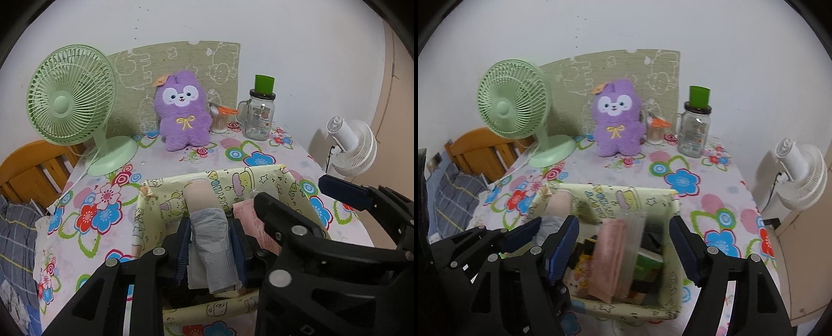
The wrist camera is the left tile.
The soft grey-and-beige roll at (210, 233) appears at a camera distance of 10.6 centimeters.
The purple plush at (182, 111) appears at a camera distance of 35.2 centimeters.
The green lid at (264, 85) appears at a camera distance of 33.1 centimeters.
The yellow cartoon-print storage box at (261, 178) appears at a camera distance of 20.9 centimeters.
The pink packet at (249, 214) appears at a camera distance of 15.7 centimeters.
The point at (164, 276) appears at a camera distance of 6.3 centimeters.
